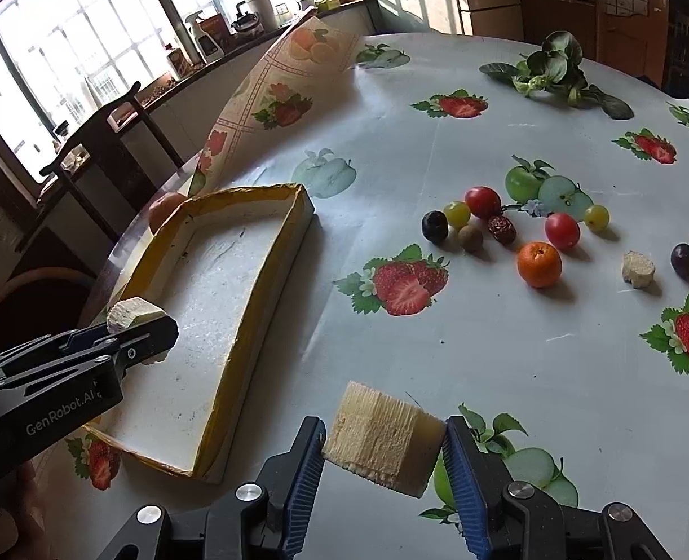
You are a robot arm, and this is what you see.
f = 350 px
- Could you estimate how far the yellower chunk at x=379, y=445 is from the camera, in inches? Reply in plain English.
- The distance from the camera to the yellower chunk at x=379, y=445 is 3.8 inches.
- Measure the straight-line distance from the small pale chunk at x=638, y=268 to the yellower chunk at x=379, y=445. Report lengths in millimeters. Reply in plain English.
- distance from the small pale chunk at x=638, y=268 to the yellower chunk at x=379, y=445 is roughly 244 millimeters
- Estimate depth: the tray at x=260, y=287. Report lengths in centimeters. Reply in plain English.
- The camera sees the tray at x=260, y=287 at a depth of 27.8 centimeters.
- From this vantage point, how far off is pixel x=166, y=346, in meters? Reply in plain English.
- The depth of pixel x=166, y=346 is 0.179 meters.
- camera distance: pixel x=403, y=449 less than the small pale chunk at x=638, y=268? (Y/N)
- Y
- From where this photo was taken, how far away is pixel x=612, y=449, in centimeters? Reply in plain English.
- Pixel x=612, y=449 lies at roughly 14.2 centimeters from the camera.
